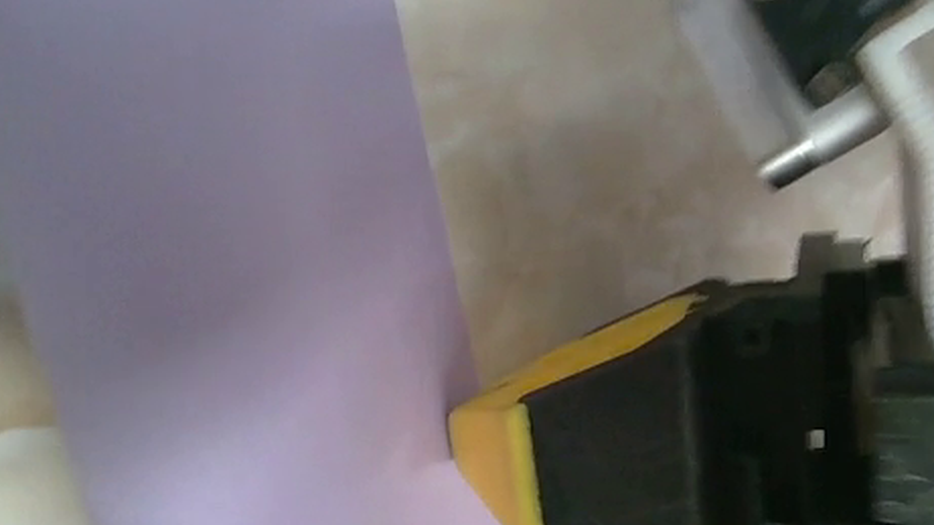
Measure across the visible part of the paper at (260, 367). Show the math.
True span ~ 8.4 cm
Opposite edges: (59, 413), (462, 322)
Span in pixels = sqrt((462 - 59)**2 + (413 - 322)**2) = 413 px
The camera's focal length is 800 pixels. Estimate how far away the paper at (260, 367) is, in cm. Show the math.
Depth = focal length * true span / span in pixels = 800 * 8.4 / 413 = 16.3 cm
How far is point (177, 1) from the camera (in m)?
0.152
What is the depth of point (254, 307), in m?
0.163
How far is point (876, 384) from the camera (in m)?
0.107
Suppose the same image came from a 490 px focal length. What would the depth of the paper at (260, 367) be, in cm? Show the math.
Depth = focal length * true span / span in pixels = 490 * 8.4 / 413 = 10.0 cm
